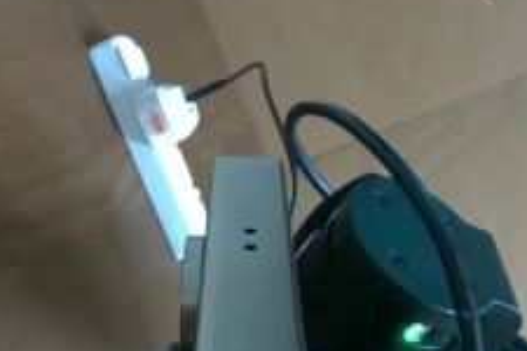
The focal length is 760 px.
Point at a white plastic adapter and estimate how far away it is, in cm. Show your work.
Position in the image: (155, 115)
Opposite edges: (132, 154), (194, 127)
Apparent span = √((194 - 132)² + (154 - 127)²) = 68 px
True span ≈ 6.0 cm
Depth = focal length · true span / apparent span = 760 · 6.0 / 68 = 67.1 cm
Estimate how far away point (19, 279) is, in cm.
45.7
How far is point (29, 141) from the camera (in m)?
0.527
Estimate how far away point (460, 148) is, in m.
1.019
